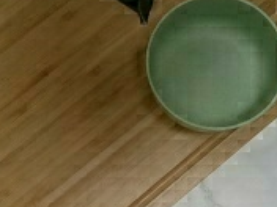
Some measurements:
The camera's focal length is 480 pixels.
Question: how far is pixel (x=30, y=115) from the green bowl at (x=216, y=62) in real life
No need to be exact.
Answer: I get 18 cm.

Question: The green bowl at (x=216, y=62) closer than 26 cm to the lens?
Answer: No.

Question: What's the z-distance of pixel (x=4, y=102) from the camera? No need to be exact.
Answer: 45 cm from the camera.

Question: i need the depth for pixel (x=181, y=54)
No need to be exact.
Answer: I'd estimate 44 cm.

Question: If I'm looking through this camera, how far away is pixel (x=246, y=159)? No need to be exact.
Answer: Its depth is about 45 cm.

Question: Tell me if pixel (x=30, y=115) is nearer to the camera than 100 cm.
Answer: Yes.

